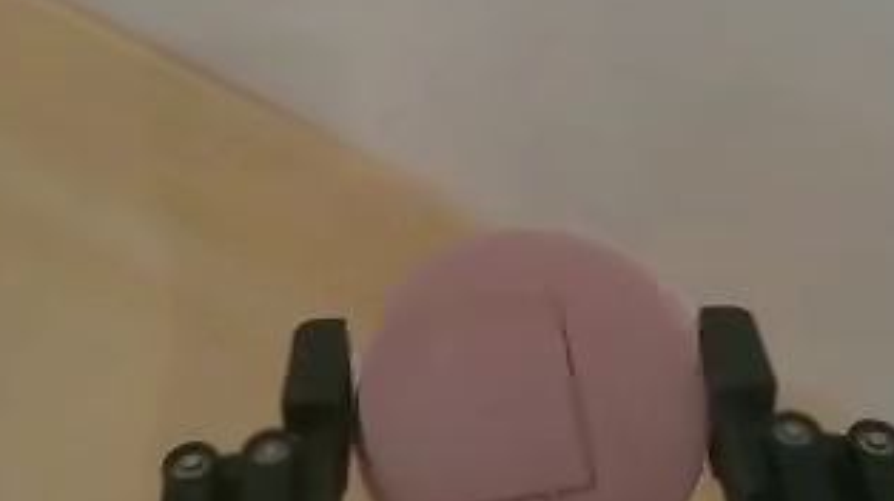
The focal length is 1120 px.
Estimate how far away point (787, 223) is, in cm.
28.5
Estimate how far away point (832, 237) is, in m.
0.281
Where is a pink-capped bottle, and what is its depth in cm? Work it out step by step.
Pixel: (530, 442)
Edges: (360, 408), (704, 408)
Span in the image = 704 - 360 = 344 px
True span ≈ 4.7 cm
Distance = focal length * true span / span in the image = 1120 * 4.7 / 344 = 15.3 cm
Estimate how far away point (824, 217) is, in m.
0.278
